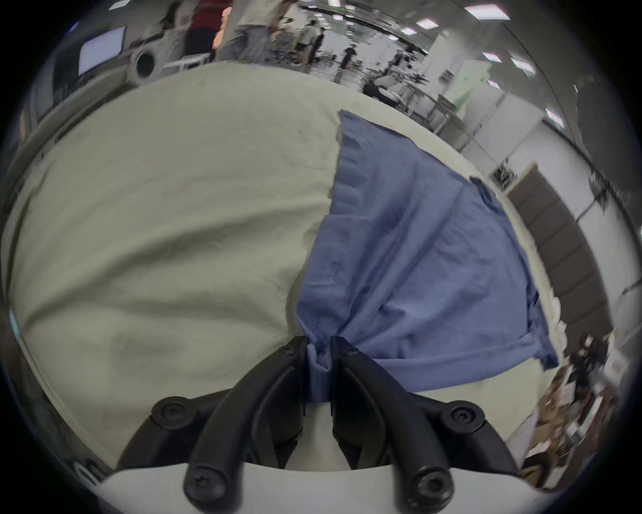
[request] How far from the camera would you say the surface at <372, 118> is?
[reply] 372 mm
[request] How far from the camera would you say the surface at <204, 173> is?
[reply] 131 mm
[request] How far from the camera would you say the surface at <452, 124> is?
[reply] 2628 mm
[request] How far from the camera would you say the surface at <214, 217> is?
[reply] 112 mm
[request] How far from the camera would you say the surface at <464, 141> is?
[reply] 2336 mm
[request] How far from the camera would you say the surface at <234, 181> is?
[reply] 135 mm
